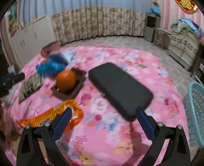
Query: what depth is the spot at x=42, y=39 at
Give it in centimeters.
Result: About 107.7 cm
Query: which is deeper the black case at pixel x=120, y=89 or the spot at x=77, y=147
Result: The black case at pixel x=120, y=89
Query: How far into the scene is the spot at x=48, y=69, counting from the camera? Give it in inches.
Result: About 7.8 in
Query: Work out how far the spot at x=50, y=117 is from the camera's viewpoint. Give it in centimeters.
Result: About 12.7 cm
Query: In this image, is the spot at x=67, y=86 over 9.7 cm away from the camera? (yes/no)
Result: Yes
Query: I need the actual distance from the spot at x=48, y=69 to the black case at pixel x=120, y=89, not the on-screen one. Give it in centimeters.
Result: About 20.5 cm
